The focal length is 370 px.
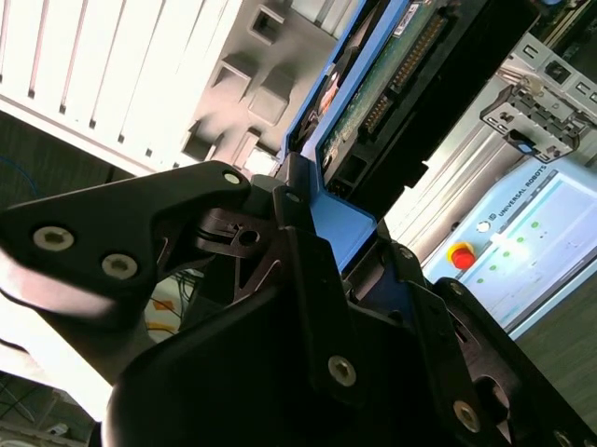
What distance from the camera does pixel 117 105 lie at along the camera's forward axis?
1.554 ft

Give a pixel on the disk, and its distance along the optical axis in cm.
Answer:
(373, 103), 12.3 cm

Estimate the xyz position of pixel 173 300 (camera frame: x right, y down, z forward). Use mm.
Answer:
(-521, 334, 1556)

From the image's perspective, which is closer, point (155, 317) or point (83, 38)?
point (83, 38)

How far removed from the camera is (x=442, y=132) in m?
0.119

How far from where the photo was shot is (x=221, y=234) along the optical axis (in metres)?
0.106

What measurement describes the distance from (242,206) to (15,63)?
0.516 meters

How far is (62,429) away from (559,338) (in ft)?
9.059

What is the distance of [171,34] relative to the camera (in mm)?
427

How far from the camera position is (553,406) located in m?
0.090

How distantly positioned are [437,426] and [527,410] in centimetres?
3.7

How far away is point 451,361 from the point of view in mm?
83

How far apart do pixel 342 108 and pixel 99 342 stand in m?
0.126

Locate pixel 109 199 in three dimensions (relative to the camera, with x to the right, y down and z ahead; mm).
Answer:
(-41, -5, 80)

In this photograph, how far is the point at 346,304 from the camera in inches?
3.26

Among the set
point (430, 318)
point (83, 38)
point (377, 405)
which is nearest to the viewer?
point (377, 405)

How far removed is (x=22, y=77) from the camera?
18.13 inches

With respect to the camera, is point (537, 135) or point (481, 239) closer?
point (537, 135)
